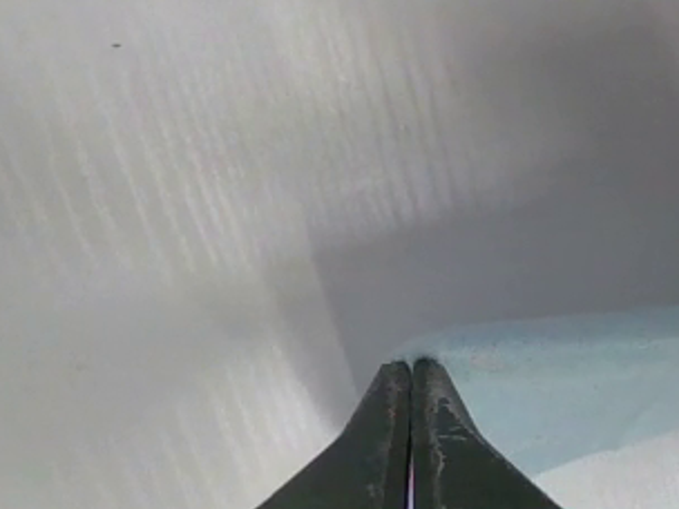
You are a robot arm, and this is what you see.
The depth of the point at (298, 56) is 16.4 centimeters.
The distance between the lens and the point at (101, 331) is 16.4 centimeters.
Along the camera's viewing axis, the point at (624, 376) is 16.8 centimeters out.
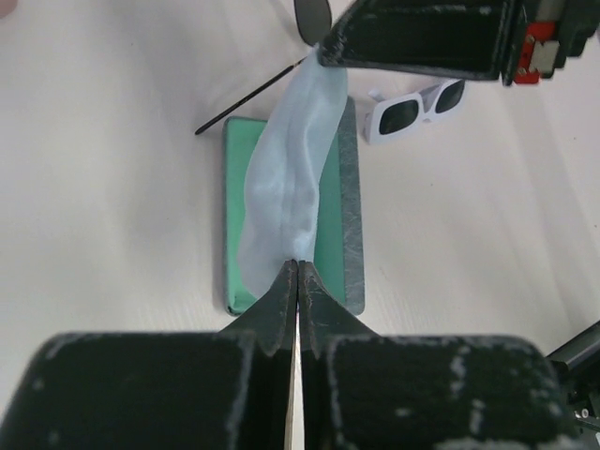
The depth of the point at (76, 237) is 25.8 centimeters.
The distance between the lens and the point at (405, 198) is 37.3 centimeters.
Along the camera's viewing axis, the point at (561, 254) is 45.1 centimeters out.
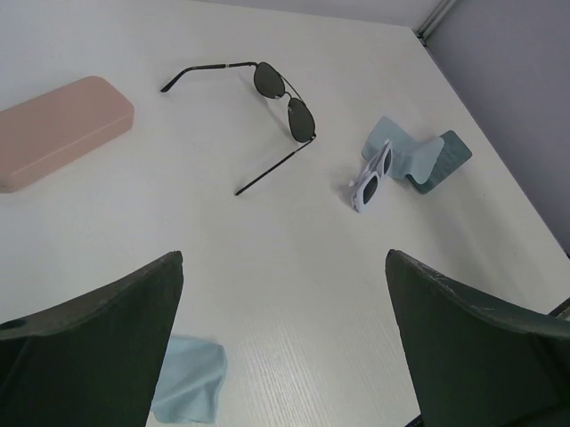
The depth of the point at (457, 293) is 9.5 centimeters.
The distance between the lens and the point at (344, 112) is 60.2 centimeters.
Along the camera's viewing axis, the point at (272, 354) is 36.8 centimeters out.
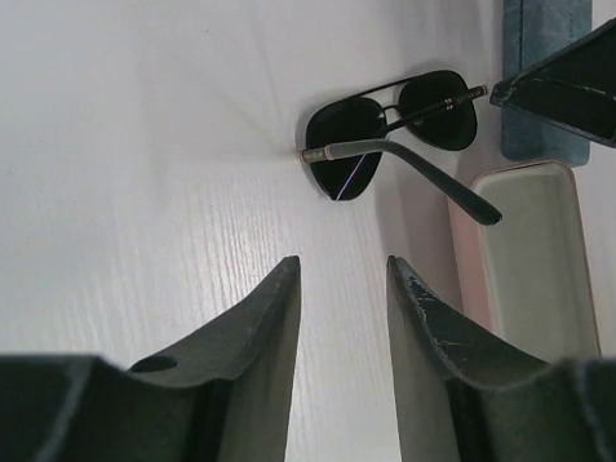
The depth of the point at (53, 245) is 21.7 centimeters.
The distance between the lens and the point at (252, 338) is 8.9 centimeters.
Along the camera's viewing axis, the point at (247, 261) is 26.2 centimeters out.
